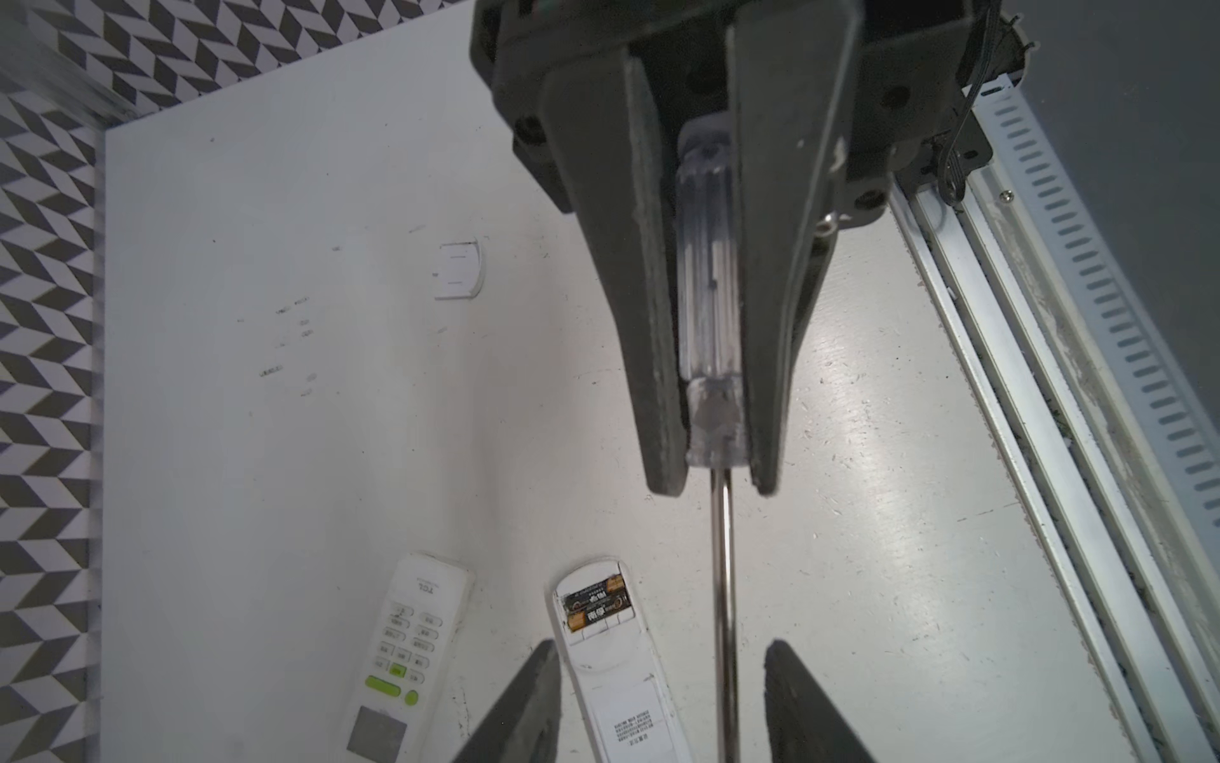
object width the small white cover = 47 mm
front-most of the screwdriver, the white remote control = the screwdriver
